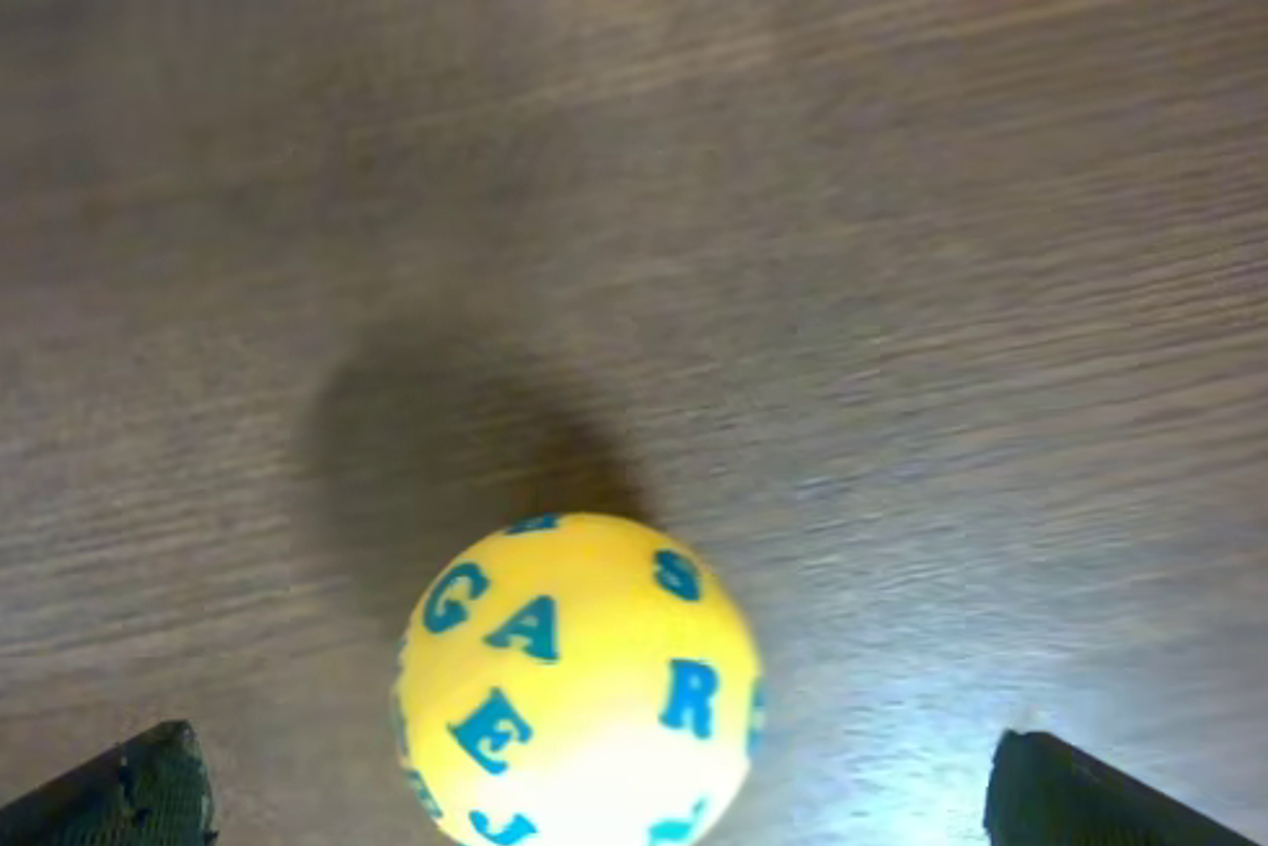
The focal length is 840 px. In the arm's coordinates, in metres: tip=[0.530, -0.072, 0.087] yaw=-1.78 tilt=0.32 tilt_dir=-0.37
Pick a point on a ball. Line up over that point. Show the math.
Ball: at (578, 699)
Where the gripper would land: (597, 668)
Gap right in the image ≈ -0.003 m
Gap up in the image ≈ -0.005 m
Image right, in the arm's axes = (cos(yaw), sin(yaw)) = (cos(-1.78), sin(-1.78)) = (-0.208, -0.978)
Image up, in the arm's axes = (-sin(yaw), cos(yaw)) = (0.978, -0.208)
Move = gap right × image right + gap up × image up = -0.003 × (-0.208, -0.978) + (-0.005) × (0.978, -0.208) = (-0.004, 0.004) m
Target = tip + move = (0.530, -0.072) + (-0.004, 0.004) = (0.526, -0.068) m
Distance to move = √((-0.004)² + 0.004²) = 0.006 m
Already lined up (within 0.02 m)? 0.006 < 0.02, so yes
